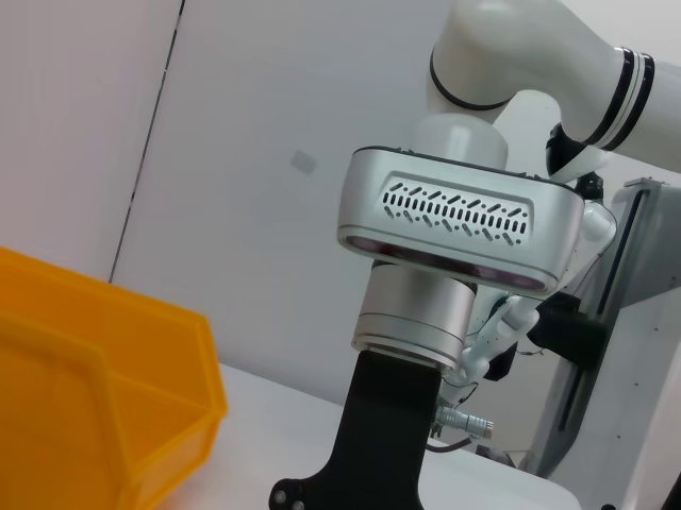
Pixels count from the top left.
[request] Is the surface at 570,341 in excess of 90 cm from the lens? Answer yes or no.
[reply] Yes
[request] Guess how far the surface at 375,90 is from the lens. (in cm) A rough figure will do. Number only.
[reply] 75
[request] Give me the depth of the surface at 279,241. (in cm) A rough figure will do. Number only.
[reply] 78
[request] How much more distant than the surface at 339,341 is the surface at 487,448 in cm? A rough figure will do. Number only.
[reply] 141
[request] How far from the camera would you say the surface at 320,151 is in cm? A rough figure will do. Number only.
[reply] 76
